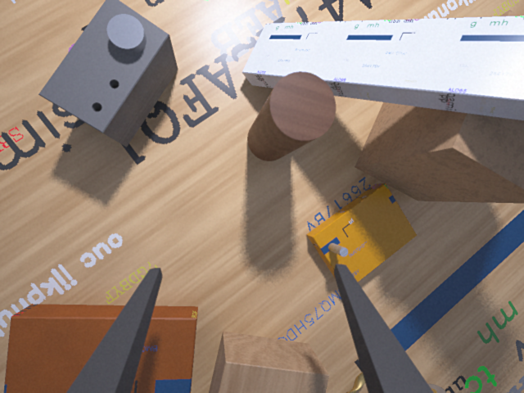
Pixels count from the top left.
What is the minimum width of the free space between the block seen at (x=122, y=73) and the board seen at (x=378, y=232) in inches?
5.7
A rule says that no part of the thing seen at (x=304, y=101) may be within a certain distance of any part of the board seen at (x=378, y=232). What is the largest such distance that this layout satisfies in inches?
2.4
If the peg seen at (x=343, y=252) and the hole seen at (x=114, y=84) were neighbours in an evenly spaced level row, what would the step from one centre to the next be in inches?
6.7
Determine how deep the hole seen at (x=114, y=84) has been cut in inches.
0.3
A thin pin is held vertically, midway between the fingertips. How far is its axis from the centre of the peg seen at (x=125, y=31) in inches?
5.5
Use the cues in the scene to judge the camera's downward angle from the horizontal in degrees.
80
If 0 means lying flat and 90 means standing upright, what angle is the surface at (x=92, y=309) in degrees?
90
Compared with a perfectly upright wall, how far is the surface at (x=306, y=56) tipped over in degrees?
47
